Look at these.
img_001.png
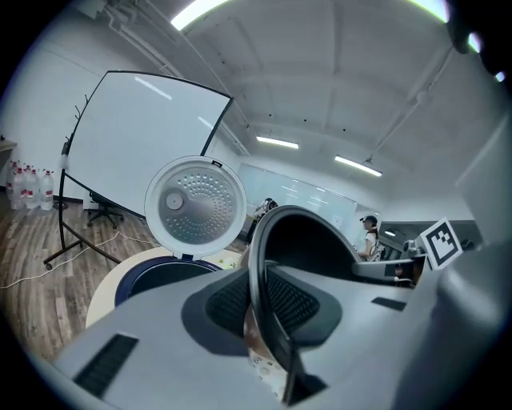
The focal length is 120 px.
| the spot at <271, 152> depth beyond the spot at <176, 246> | 13.2 feet. |
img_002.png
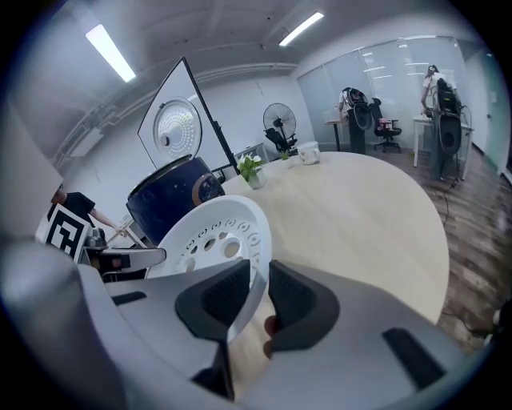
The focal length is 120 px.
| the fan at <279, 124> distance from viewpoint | 7.4 feet. |
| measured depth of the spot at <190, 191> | 0.8 feet. |
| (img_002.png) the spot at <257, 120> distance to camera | 9.9 feet. |
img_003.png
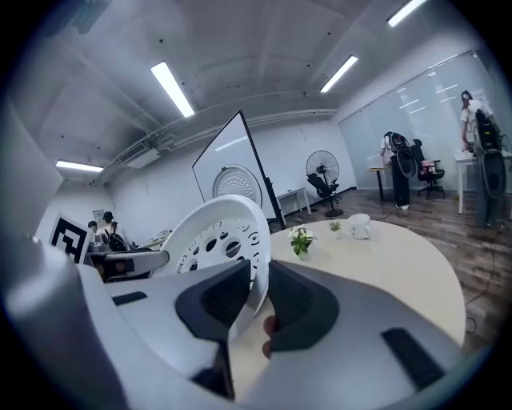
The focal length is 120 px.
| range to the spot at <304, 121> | 10.9 feet. |
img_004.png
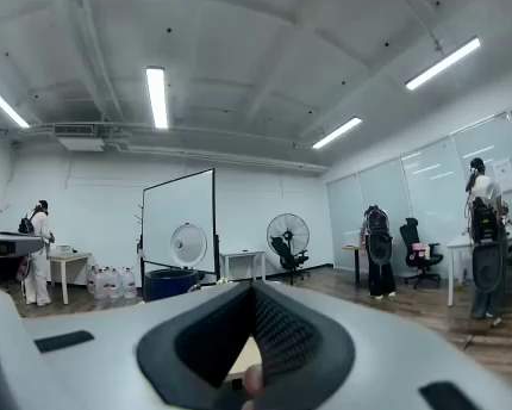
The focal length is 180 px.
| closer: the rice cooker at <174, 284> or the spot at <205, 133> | The rice cooker at <174, 284>. |
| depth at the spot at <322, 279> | 11.8 feet. |
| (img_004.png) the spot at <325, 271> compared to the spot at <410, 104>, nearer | The spot at <410, 104>. |
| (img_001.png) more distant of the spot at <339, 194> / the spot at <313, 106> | The spot at <339, 194>. |
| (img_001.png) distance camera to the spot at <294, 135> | 11.3 feet. |
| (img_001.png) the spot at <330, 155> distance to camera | 11.8 feet. |
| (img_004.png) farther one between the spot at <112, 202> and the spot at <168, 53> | The spot at <112, 202>. |
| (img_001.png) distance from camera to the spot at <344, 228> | 10.8 feet. |
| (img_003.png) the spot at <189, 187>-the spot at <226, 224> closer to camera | The spot at <226, 224>. |
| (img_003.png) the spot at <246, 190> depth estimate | 1.5 feet. |
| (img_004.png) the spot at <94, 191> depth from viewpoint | 9.6 feet. |
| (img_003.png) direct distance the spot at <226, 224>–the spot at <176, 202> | 11.7 feet. |
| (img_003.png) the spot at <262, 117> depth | 8.7 feet. |
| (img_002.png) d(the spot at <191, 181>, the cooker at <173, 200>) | 0.2 feet. |
